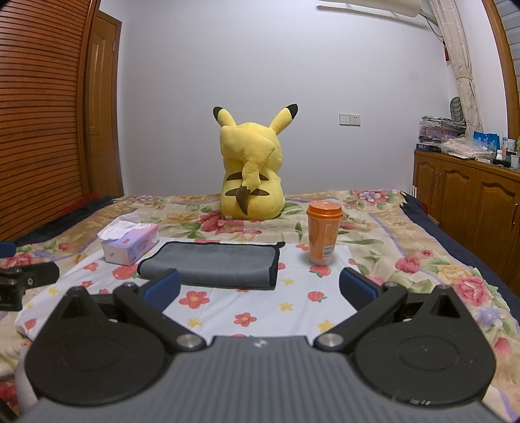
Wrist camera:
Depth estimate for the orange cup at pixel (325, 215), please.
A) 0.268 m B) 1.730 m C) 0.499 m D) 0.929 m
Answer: C
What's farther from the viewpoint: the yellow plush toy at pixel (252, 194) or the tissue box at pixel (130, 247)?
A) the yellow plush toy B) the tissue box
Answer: A
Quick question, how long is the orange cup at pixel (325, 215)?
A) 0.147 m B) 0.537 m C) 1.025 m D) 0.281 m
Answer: A
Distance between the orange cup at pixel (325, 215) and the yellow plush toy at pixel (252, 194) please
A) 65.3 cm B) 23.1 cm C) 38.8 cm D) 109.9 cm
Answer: C
